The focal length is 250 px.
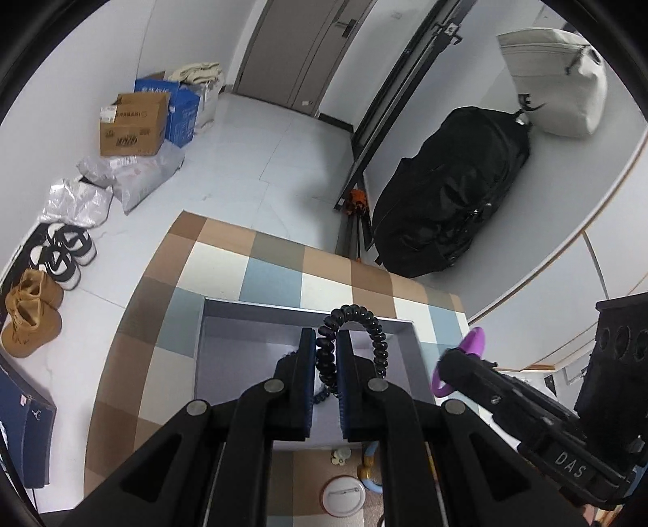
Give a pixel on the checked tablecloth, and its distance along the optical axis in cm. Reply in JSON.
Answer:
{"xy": [227, 260], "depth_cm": 24.9}

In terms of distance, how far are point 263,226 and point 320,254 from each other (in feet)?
2.150

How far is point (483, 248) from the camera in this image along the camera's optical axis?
463 millimetres

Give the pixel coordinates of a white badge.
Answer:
(342,496)

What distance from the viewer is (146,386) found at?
0.143 meters

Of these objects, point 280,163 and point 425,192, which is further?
point 280,163

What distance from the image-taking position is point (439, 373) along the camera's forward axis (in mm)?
118

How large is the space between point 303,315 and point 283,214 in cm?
87.0

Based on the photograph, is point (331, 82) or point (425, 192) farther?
point (331, 82)

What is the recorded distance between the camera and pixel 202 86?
846 mm

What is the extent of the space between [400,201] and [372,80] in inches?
76.67

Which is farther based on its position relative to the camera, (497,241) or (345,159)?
(345,159)

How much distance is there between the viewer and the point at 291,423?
6.3 centimetres

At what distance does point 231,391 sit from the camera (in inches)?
6.82

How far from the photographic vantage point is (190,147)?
40.05 inches

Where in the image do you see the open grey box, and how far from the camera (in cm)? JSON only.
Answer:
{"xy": [408, 349], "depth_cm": 21.3}

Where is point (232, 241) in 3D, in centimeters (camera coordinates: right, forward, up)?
(-10.3, 26.6, 4.0)

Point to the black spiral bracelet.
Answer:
(357, 324)

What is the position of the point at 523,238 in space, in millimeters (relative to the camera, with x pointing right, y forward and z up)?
(383, 361, 72)

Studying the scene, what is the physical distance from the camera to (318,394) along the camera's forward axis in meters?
0.199
